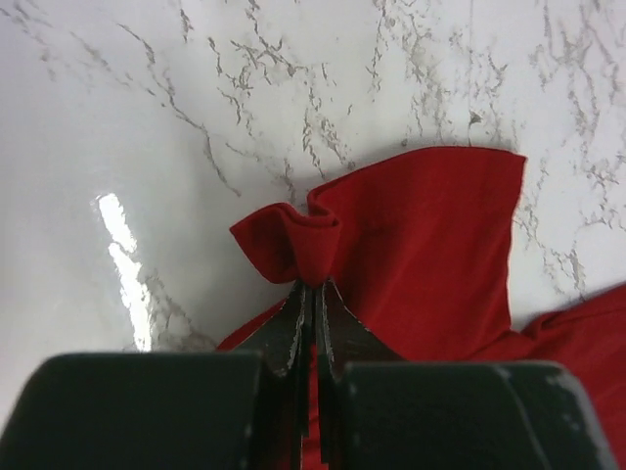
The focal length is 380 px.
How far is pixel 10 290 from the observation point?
140 millimetres

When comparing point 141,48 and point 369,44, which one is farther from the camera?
point 369,44

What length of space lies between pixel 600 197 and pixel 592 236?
23 mm

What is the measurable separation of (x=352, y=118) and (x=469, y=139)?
6.0 centimetres

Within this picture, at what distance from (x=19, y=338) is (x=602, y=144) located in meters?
0.289

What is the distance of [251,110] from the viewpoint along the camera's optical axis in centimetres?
14.7

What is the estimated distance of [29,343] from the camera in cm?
14.7

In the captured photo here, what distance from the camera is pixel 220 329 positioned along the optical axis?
16.9 cm

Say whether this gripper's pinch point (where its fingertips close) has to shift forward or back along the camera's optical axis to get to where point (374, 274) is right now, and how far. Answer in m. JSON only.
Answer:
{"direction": "forward", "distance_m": 0.023}

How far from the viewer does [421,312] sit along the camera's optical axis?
0.623 ft

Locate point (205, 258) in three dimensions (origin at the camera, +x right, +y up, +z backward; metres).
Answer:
(-0.046, -0.009, -0.158)

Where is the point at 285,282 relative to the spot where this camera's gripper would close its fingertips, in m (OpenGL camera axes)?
(-0.012, -0.001, -0.013)

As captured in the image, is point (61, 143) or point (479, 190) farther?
point (479, 190)

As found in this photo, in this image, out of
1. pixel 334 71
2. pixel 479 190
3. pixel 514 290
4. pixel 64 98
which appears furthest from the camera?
pixel 514 290

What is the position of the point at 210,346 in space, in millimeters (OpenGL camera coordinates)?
(-48, -49, -170)

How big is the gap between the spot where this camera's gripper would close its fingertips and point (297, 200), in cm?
3.7

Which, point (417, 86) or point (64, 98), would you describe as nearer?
point (64, 98)

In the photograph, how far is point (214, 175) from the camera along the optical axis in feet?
0.491

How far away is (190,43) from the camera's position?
0.134m

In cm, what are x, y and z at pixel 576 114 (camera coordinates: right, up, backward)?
(13.2, 6.3, -19.4)

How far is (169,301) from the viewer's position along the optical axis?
0.158 meters

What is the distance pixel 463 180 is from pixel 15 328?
0.643 ft

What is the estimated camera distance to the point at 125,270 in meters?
0.150

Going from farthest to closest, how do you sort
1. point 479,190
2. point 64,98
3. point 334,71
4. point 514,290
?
point 514,290 → point 479,190 → point 334,71 → point 64,98

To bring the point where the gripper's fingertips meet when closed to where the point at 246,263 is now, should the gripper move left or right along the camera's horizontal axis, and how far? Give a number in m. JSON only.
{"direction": "left", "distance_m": 0.029}

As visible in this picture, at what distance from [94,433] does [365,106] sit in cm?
15.2

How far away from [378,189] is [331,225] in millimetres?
37
